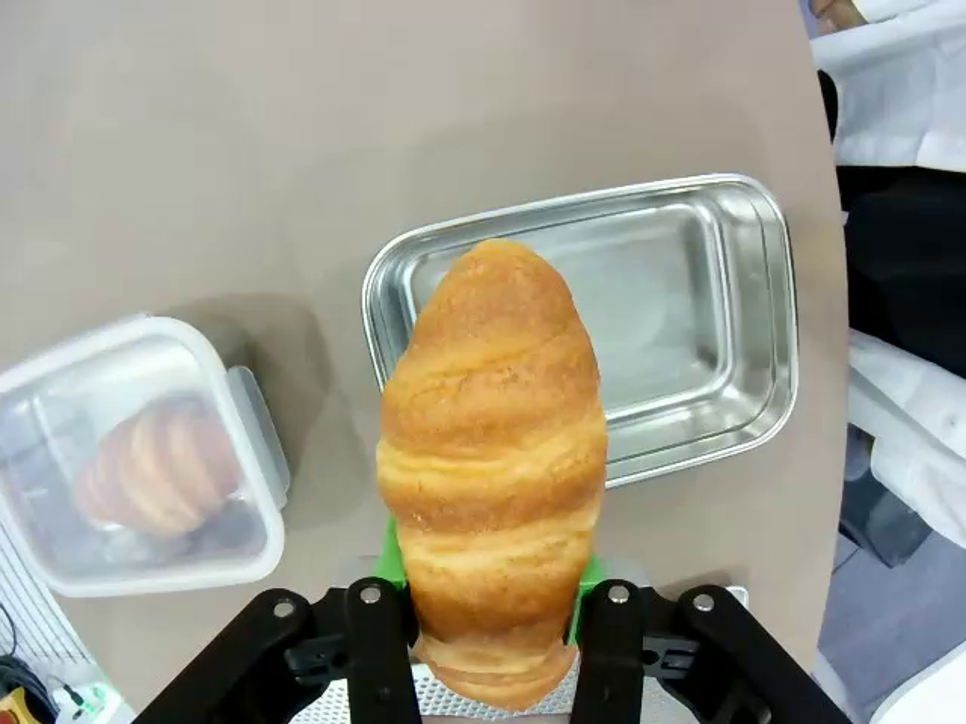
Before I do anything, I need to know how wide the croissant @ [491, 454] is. 0.047 meters
